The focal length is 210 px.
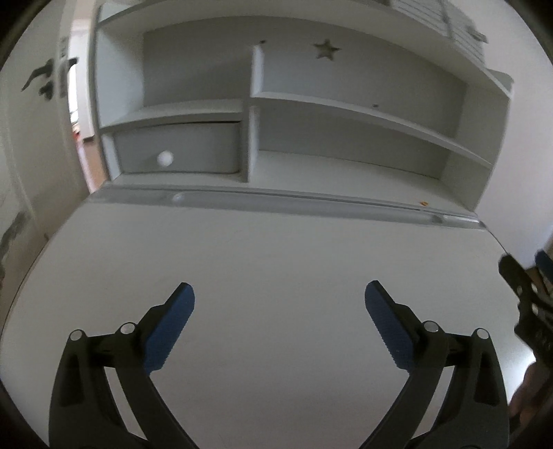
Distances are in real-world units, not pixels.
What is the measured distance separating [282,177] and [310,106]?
0.126 m

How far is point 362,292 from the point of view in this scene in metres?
0.179

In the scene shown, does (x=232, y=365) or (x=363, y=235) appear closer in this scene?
(x=232, y=365)

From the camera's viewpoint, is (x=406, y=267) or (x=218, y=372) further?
(x=406, y=267)

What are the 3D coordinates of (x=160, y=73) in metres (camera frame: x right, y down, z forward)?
(-0.232, -0.304, 0.291)

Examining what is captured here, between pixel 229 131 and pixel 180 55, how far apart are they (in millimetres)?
230

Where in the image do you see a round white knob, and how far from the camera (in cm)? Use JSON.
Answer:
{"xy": [165, 158], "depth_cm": 27.8}

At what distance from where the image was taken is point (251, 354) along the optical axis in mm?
131

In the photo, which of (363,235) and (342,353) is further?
(363,235)

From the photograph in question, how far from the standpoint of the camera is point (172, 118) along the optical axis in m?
0.239

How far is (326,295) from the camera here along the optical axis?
0.175m

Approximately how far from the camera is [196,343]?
132 millimetres

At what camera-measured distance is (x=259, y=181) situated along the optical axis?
1.034 ft

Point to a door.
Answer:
[38,103]

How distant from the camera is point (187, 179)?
0.997 ft

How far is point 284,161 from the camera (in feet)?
1.267

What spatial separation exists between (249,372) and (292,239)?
141 mm

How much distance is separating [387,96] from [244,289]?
43.7cm

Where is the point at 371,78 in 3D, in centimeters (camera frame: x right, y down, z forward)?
(18.4, -29.0, 30.9)

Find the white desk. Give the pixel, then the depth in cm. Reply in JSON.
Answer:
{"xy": [276, 262], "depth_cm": 20.0}
